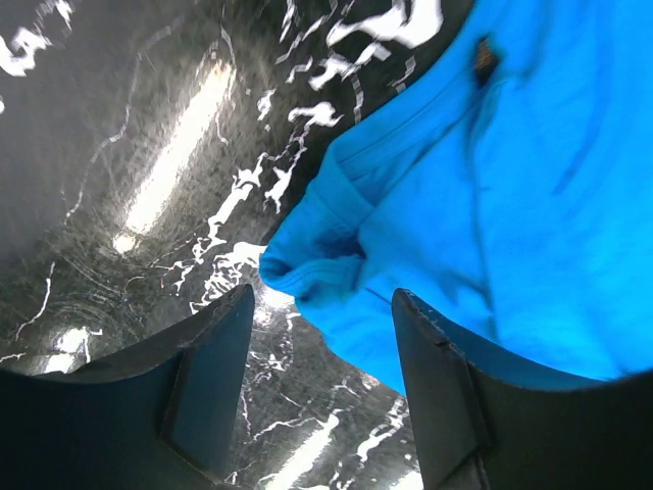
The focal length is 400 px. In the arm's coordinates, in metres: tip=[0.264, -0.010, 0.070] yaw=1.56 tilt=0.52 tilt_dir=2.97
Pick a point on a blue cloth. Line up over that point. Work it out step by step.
Blue cloth: at (497, 199)
Spot straight below the gripper: (315, 259)
Error right in the image ≈ 0.094 m
Error up in the image ≈ 0.025 m
Image right, in the arm's axes = (cos(yaw), sin(yaw)) = (cos(1.56), sin(1.56)) = (0.011, 1.000)
Image up, in the arm's axes = (-sin(yaw), cos(yaw)) = (-1.000, 0.011)
Move = error right × image right + error up × image up = 0.094 × (0.011, 1.000) + 0.025 × (-1.000, 0.011) = (-0.024, 0.094) m
New position = tip + move = (0.264, -0.010) + (-0.024, 0.094) = (0.240, 0.084) m
Distance to move = √((-0.024)² + 0.094²) = 0.097 m
Already lined up (within 0.02 m)? 0.097 ≥ 0.02, so no
